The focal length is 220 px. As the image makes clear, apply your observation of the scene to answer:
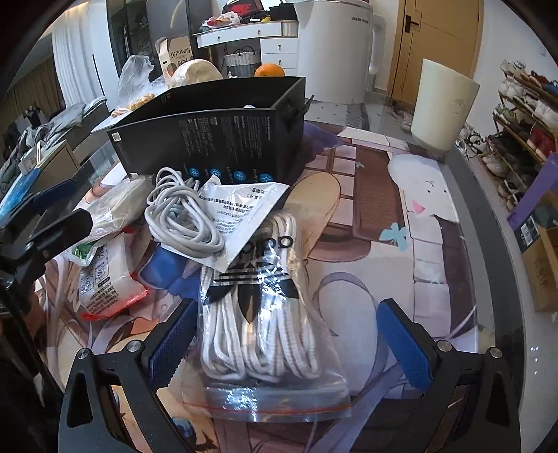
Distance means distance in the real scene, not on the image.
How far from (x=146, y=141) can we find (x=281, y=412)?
21.2 cm

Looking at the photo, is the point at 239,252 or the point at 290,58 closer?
the point at 239,252

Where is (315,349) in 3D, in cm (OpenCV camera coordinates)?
(1.1, 4.7, 8.5)

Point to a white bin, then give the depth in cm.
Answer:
(443, 108), 17.6 cm

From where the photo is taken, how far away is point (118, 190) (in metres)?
0.135

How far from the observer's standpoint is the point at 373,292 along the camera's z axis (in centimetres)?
12.2

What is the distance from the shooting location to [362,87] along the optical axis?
1.031 feet

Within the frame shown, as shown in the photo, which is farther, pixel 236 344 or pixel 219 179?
pixel 219 179

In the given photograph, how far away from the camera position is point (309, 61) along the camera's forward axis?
281 millimetres

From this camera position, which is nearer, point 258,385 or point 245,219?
point 258,385

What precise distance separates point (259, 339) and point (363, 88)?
0.437 m

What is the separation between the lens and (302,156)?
0.206 meters

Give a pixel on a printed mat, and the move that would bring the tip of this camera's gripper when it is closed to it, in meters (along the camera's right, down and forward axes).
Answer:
(401,265), offset (0.076, -0.020, 0.004)

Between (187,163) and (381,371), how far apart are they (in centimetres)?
20.3

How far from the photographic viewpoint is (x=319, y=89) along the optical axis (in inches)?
12.38

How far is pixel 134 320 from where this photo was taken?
10.8 cm

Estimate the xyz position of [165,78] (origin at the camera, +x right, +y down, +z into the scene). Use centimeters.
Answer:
(-69.3, -91.0, 78.1)

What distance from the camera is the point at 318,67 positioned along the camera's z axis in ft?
0.925

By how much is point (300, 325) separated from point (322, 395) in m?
0.035
